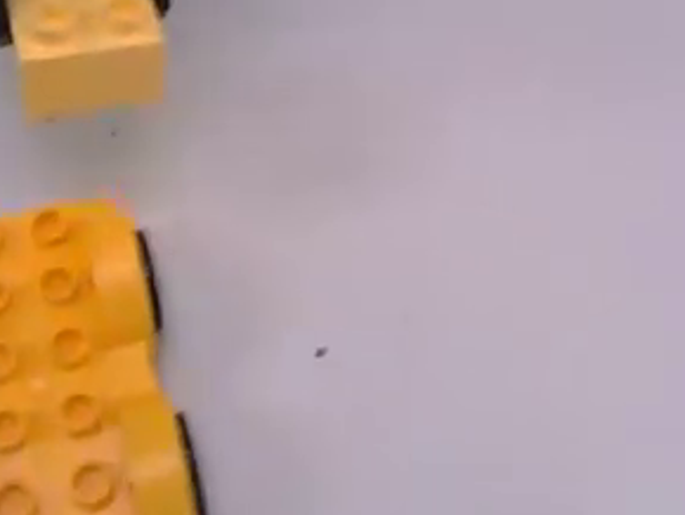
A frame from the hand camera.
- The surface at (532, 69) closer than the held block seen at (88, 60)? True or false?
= false
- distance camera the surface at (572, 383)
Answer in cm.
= 24.8
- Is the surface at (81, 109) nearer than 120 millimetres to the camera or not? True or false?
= false
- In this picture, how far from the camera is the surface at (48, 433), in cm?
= 19.9
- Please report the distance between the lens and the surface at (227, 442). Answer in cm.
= 22.7
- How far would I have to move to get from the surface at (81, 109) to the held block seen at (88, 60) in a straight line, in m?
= 0.013
